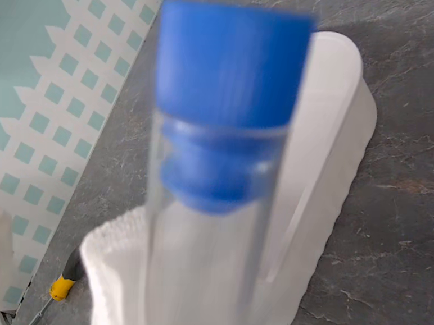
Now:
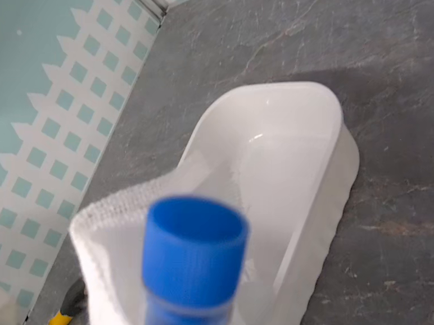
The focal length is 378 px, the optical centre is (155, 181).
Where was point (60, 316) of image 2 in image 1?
[62, 280]
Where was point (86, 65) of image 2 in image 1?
[90, 29]
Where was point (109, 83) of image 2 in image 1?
[114, 48]
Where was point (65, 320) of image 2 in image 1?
[67, 284]
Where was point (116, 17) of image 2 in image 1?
out of view
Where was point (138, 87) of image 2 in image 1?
[144, 52]
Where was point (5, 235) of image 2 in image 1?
[8, 201]
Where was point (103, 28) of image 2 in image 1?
out of view
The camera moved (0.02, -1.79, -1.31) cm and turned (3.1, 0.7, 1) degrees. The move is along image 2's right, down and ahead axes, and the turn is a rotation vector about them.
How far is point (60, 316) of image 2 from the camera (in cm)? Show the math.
In image 1: (62, 280)
Lens distortion: small, but non-square pixels can throw off triangulation
Depth ≈ 54.6 cm
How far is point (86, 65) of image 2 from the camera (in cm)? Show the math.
In image 1: (90, 29)
Lens distortion: small, but non-square pixels can throw off triangulation
Depth ≈ 77.0 cm
